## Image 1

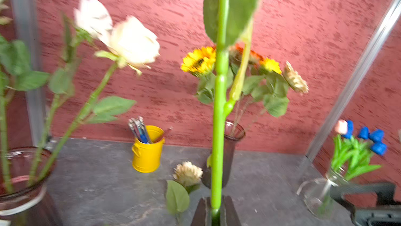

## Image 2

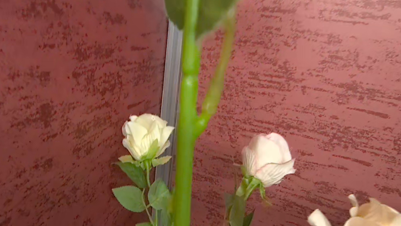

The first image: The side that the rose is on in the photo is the left.
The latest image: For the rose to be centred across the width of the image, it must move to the left.
